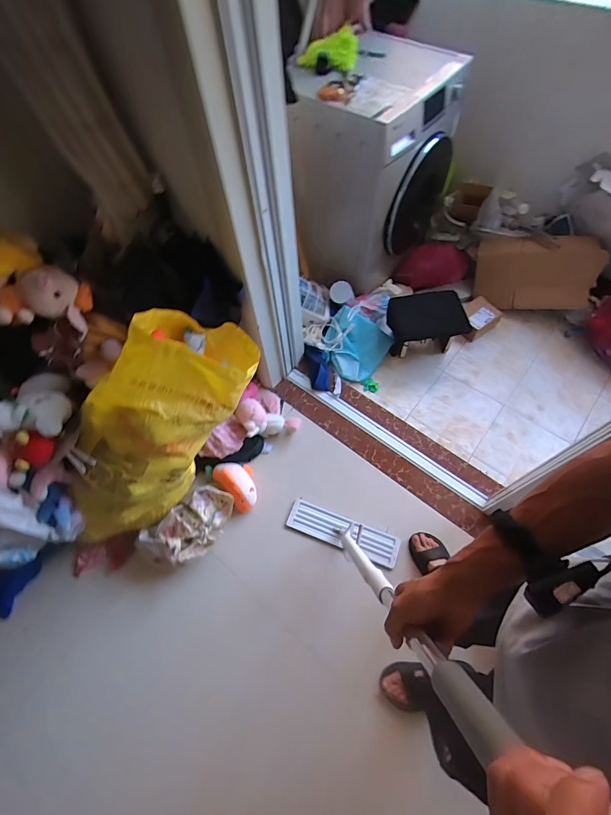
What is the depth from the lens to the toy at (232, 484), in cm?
140.7
